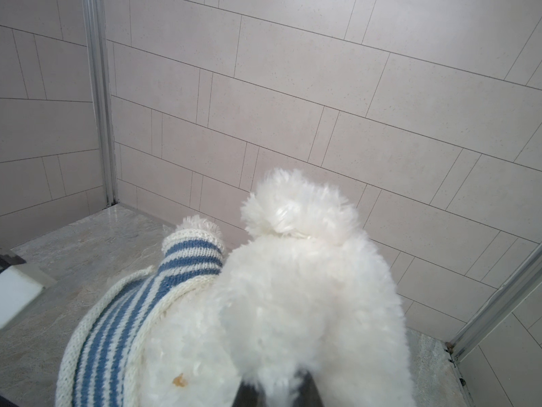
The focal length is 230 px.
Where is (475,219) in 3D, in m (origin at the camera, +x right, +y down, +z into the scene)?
(0.476, 0.038, 0.528)

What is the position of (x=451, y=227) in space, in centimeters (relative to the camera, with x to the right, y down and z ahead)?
(43.7, 5.7, 54.9)

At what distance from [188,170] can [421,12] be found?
0.653 meters

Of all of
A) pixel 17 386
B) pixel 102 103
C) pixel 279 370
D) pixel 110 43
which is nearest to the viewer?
pixel 279 370

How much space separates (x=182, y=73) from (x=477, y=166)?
738 millimetres

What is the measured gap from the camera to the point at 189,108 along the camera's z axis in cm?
65.8

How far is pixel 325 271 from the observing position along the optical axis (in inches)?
3.11

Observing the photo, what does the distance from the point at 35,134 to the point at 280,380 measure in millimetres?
834

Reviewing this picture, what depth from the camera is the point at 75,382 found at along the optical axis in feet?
0.382

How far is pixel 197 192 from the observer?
73.8 centimetres

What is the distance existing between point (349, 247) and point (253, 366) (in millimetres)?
51

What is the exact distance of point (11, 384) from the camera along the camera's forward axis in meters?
0.334

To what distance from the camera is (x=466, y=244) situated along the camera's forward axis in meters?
0.549

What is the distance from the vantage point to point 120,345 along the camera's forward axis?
0.119m

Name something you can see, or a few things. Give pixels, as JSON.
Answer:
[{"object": "striped sleeve", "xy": [190, 253]}]

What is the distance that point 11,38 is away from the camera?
52.4 centimetres

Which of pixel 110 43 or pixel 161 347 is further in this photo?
pixel 110 43

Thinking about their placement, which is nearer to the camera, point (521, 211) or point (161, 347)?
point (161, 347)
